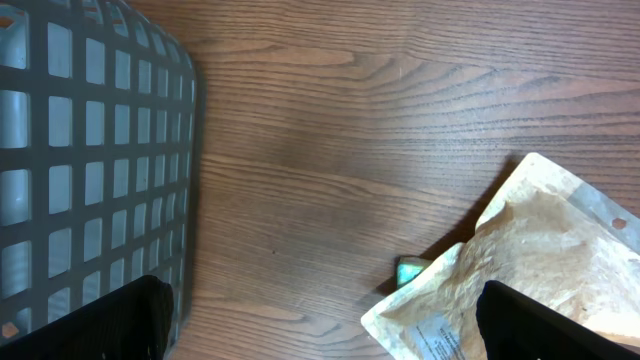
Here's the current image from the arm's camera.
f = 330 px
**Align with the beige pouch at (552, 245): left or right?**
Right

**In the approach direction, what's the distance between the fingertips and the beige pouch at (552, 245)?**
12.0 cm

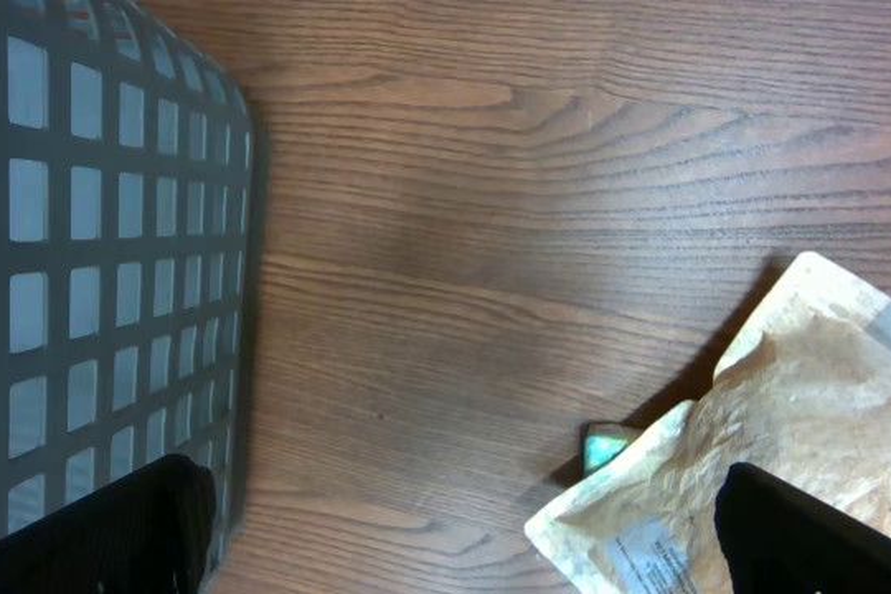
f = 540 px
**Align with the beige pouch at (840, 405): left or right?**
Right

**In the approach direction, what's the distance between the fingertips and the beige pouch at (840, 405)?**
12.0 cm

